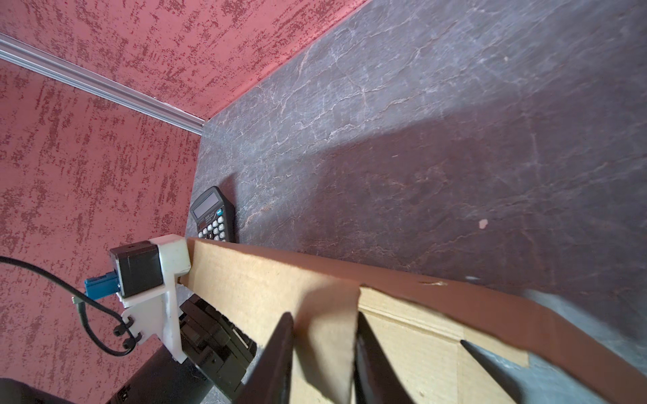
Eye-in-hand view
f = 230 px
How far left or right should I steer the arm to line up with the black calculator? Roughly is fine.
Left: 206 mm.
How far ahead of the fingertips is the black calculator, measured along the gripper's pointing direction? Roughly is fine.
330 mm.
